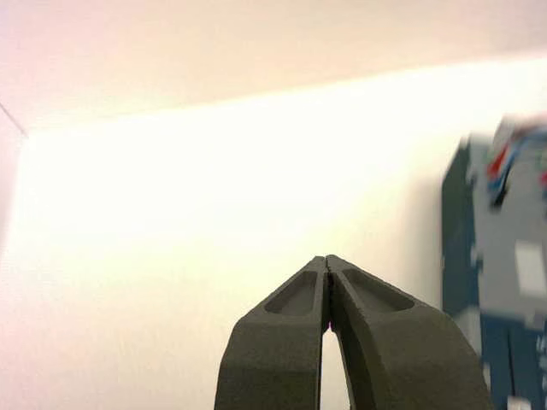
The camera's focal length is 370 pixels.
Input: Along the viewing direction, how far away is point 124,219, in millimetres? Roughly is fine. Answer in JSON.
Output: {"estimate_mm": 496}
Input: What's the camera's distance to point 328,219, in millimetres? Roughly is fine. Answer in JSON.
Output: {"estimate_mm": 466}
Input: Please give distance of point 328,219 from point 124,219. Use millimetres. Roughly is fine. Answer in JSON.
Output: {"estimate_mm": 265}
Input: In this picture, how far from the camera is the box @ 538,282, in millimetres? Roughly is fine. Answer in JSON.
Output: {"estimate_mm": 312}
Input: Which is the more distant of point 94,51 and point 167,286? Answer in JSON.
Output: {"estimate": "point 94,51"}
